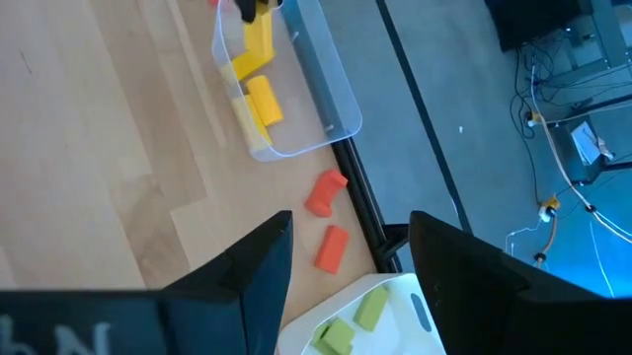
forward end effector travel left to the white tray located at (396, 295): 27.2 centimetres.
sideways offset of the white tray located at (396, 295) from fingertips: Right 10.3 centimetres.
